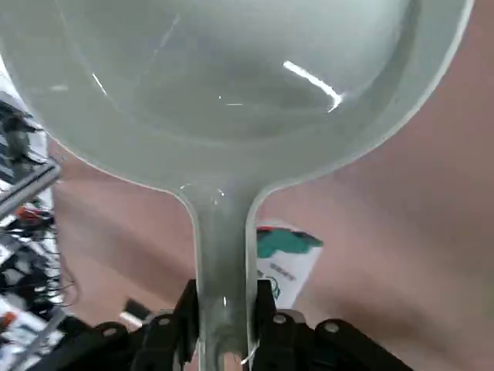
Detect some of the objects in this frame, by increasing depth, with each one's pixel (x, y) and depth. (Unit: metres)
1. white green packet: [287, 255], 0.224 m
2. metal bar: [24, 191], 0.701 m

